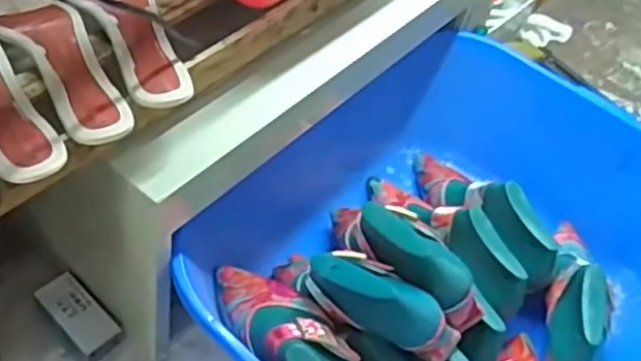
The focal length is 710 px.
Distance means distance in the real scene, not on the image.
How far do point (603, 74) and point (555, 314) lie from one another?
57.4 cm

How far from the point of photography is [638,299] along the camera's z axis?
0.945 meters

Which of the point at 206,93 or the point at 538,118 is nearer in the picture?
the point at 206,93

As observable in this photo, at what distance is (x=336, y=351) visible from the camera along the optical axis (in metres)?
0.675

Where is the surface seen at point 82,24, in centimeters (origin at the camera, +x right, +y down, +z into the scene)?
(-21.1, -13.7, 60.4)

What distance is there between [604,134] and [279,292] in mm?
490

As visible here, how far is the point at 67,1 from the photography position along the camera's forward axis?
0.630m

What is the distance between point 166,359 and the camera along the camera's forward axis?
78.2cm

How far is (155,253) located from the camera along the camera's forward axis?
65.1 centimetres

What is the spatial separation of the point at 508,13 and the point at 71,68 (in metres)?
0.851

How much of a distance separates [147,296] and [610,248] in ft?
1.997

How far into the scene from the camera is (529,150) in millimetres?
1019

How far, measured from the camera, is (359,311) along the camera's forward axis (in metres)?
0.697

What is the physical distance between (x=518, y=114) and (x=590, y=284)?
10.99 inches

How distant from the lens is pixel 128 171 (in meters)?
0.609

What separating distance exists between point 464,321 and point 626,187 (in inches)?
13.85

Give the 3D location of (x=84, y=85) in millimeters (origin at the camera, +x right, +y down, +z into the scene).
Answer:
(-198, -79, 570)

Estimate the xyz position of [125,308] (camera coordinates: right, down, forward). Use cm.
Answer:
(-21.8, 14.2, 76.6)

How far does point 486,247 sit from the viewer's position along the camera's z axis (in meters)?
0.837
